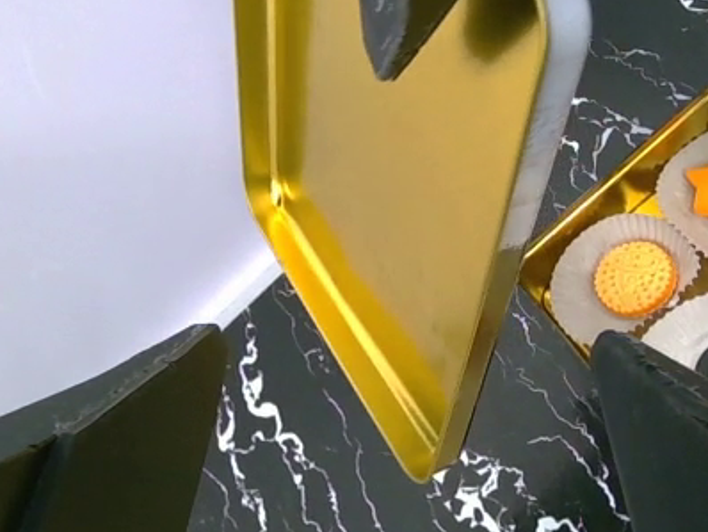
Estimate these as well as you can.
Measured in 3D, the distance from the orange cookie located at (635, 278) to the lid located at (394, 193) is 22.7 centimeters.
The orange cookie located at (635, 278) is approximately 4.8 centimeters in width.
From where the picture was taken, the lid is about 23.3 centimeters away.
